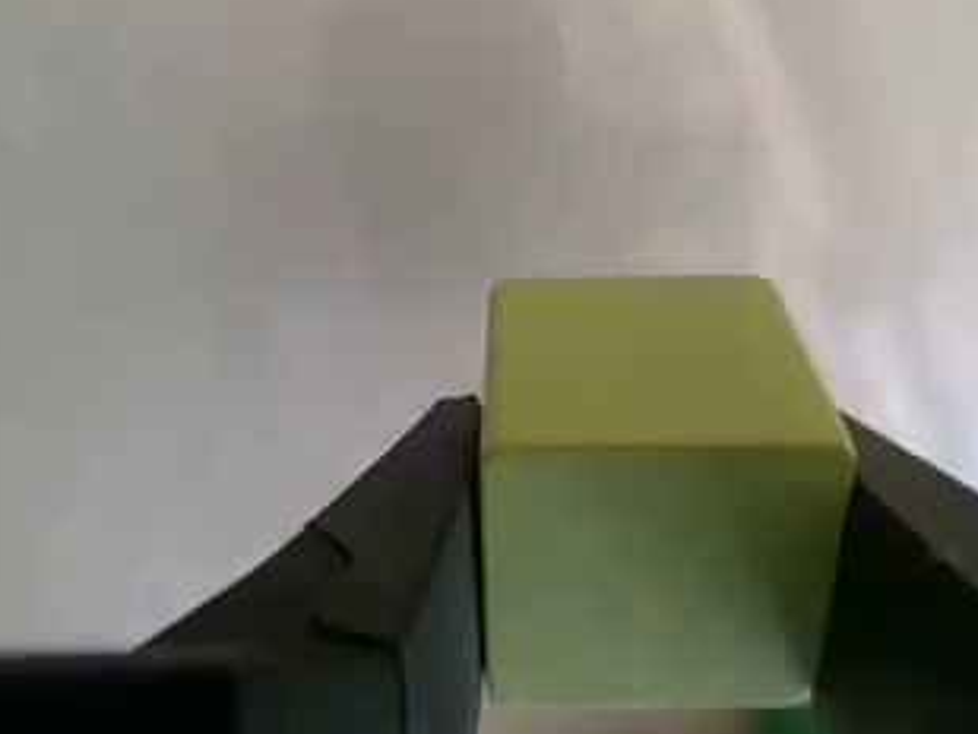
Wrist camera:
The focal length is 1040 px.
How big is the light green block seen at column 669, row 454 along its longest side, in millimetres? 42 millimetres
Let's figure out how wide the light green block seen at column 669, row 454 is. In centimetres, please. 3.0 centimetres
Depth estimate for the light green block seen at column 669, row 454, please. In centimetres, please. 8.2 centimetres
